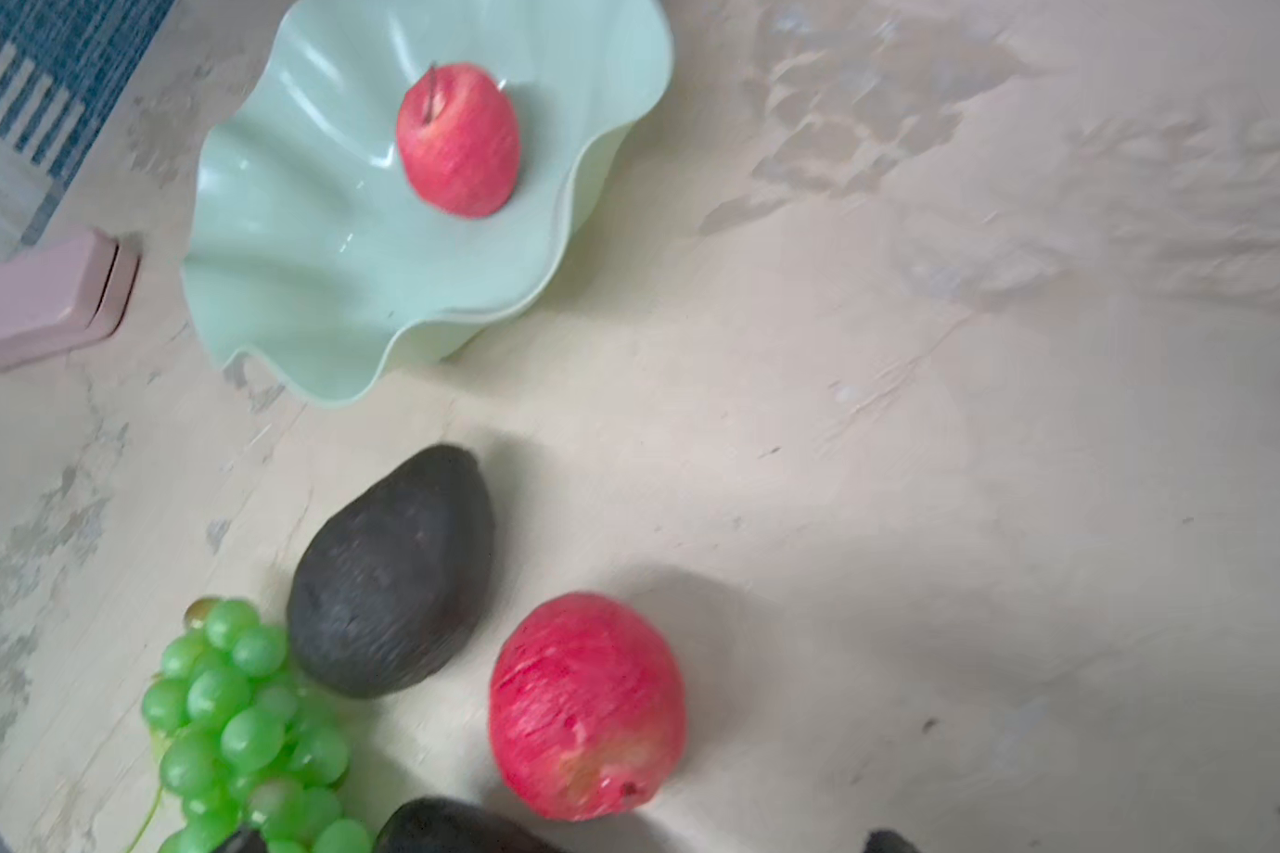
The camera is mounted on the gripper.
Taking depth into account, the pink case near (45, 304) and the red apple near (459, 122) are 33.2 centimeters apart.
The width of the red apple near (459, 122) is 5.2 centimeters.
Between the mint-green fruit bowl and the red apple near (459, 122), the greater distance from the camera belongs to the mint-green fruit bowl.
